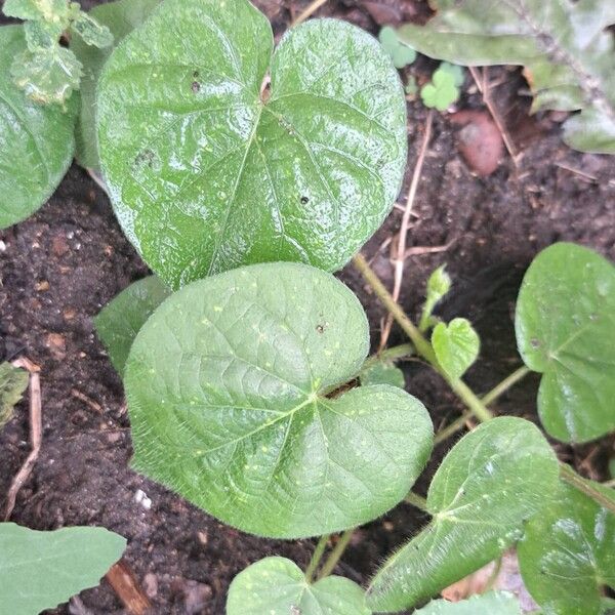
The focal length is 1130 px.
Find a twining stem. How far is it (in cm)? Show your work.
Pixel: (420, 339)
Edge pixels: (355, 257), (486, 419)
Apparent size = sqrt((486 - 355)^2 + (419 - 257)^2) = 208 px
Actual size ≈ 5.3 cm
Distance = focal length * actual size / apparent size = 1130 * 5.3 / 208 = 28.8 cm
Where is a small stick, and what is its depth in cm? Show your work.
Pixel: (406, 222)
Edge pixels: (381, 347), (431, 110)
Apparent size = sqrt((431 - 381)^2 + (347 - 110)^2) = 242 px
Actual size ≈ 6.5 cm
Distance = focal length * actual size / apparent size = 1130 * 6.5 / 242 = 30.4 cm
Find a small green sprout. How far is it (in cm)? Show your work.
Pixel: (396, 47)
Edge pixels: (382, 28), (409, 64)
Apparent size = sqrt((409 - 382)^2 + (64 - 28)^2) = 45 px
Actual size ≈ 1.2 cm
Distance = focal length * actual size / apparent size = 1130 * 1.2 / 45 = 30.1 cm
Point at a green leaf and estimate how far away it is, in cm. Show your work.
Pixel: (272, 404)
Edge pixels: (149, 321), (404, 493)
Apparent size = sqrt((404 - 149)^2 + (493 - 321)^2) = 308 px
Actual size ≈ 6.7 cm
Distance = focal length * actual size / apparent size = 1130 * 6.7 / 308 = 24.6 cm
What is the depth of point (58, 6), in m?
0.247
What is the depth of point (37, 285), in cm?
27.6
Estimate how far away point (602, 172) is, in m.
0.305
